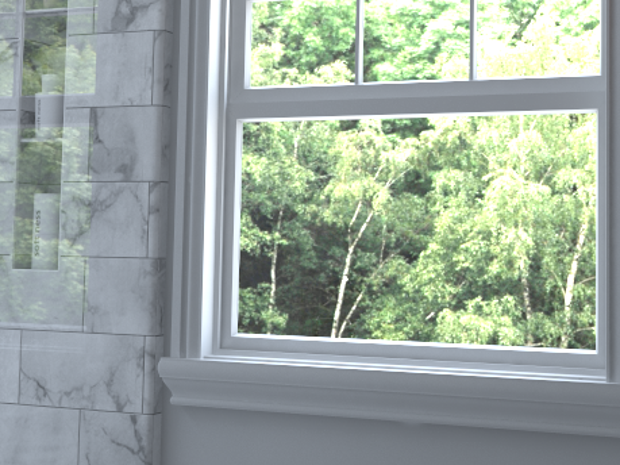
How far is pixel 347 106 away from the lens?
2460mm

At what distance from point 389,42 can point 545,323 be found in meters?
4.12

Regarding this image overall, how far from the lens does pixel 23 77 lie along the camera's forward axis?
5.53m

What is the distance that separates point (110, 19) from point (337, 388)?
395cm

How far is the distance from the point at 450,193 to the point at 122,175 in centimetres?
953

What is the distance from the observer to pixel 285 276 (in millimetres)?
14926

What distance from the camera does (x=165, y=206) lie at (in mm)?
2586

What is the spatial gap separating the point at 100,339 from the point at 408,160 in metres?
10.1

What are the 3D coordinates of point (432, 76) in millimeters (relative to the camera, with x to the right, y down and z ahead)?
(1572, -1995, 15172)

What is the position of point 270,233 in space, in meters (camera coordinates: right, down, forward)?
(-0.48, 0.00, 15.04)

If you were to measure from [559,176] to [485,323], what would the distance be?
202 centimetres

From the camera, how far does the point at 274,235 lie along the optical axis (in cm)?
1502

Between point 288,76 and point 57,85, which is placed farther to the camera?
point 288,76

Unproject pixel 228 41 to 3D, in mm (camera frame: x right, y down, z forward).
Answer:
(-176, -417, 2607)

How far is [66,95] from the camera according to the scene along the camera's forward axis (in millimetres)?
5611

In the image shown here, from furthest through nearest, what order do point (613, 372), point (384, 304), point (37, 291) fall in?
point (384, 304) → point (37, 291) → point (613, 372)

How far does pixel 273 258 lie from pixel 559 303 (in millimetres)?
3550

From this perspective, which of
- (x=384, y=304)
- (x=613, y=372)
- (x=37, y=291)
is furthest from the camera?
(x=384, y=304)

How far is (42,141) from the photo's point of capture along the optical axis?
5.44 meters

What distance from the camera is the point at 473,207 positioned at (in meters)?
14.7

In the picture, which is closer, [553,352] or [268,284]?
[553,352]

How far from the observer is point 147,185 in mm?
2569
